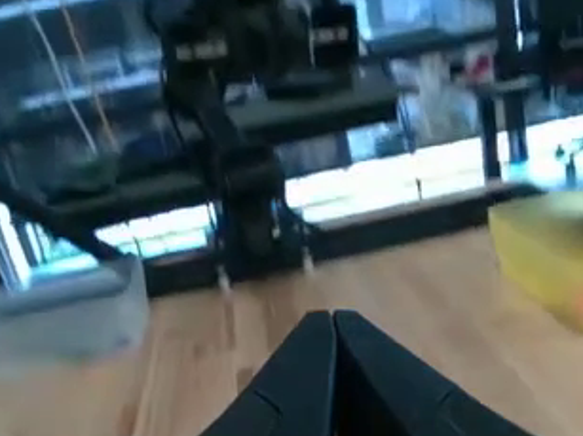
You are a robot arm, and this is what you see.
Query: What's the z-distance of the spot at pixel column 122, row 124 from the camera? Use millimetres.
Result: About 3513mm.
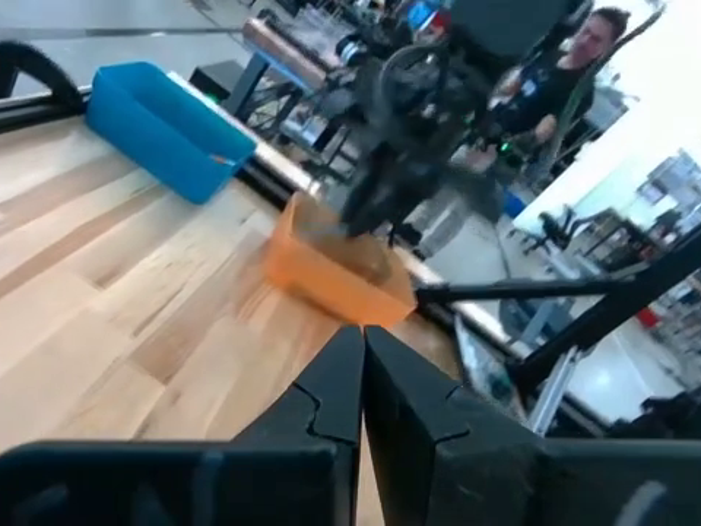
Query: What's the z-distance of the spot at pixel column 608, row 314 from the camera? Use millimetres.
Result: About 685mm.
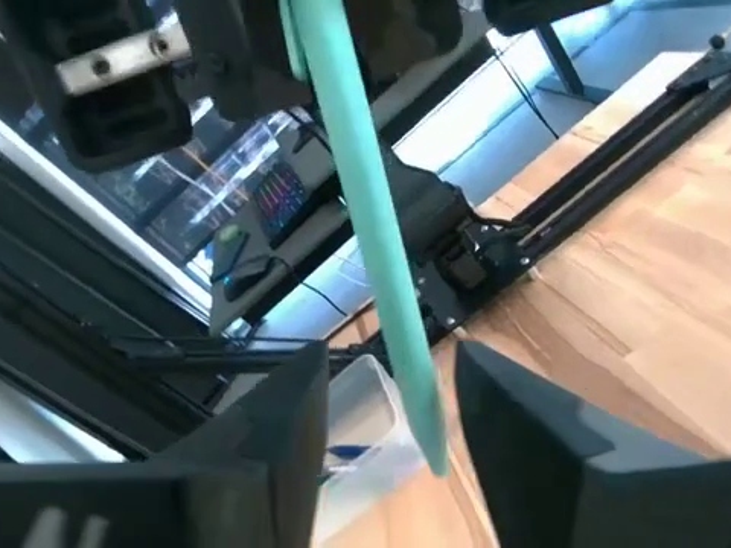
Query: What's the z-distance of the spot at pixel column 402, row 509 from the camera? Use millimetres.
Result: About 467mm.
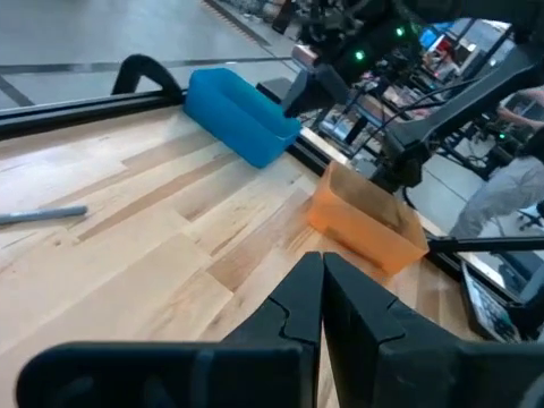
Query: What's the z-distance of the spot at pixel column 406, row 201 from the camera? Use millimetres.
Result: About 667mm.
